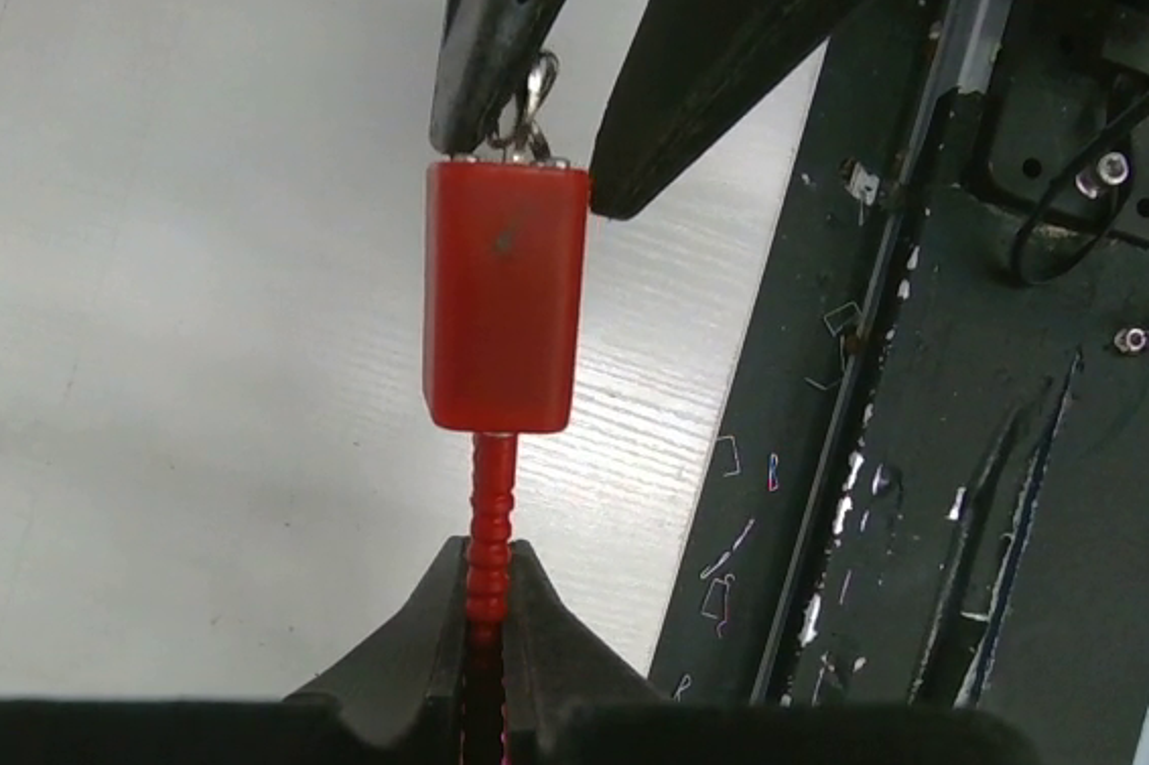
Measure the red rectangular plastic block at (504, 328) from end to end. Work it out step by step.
Actual size ≈ 3.0 cm
Endpoints: (503, 431), (508, 166)
Size in pixels = √((508 − 503)² + (431 − 166)²) = 265 px
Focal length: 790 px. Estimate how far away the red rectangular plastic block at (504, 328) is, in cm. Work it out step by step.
Distance = focal length × actual size / size in pixels = 790 × 3.0 / 265 = 8.9 cm
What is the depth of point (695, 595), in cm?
26.4
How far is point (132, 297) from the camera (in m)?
0.231
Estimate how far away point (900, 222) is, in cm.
26.1
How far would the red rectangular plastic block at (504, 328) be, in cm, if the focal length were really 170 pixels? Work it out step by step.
Distance = focal length × actual size / size in pixels = 170 × 3.0 / 265 = 1.9 cm
